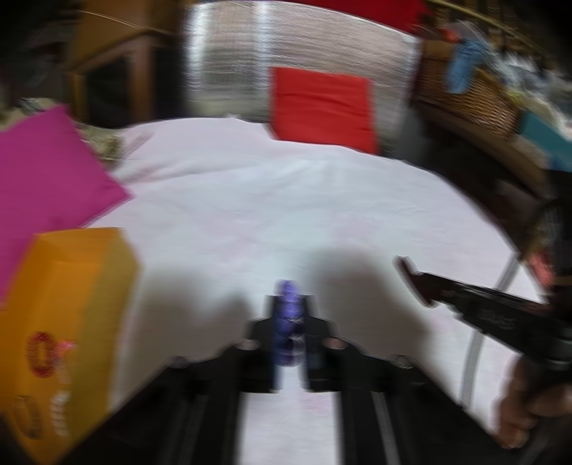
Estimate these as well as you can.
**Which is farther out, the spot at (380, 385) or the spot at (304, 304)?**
spot at (304, 304)

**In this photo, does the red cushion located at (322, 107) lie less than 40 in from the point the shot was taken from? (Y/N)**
Y.

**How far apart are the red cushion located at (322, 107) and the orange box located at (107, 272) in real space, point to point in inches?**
31.1

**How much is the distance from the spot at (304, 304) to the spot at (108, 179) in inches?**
18.1

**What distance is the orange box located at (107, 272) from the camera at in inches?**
6.1

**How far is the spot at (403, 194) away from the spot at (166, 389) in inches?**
20.2

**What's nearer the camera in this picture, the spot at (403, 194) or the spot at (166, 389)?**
spot at (166, 389)

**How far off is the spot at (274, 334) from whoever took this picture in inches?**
3.3

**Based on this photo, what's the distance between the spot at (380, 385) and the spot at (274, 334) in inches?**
1.8

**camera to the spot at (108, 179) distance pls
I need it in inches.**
12.9

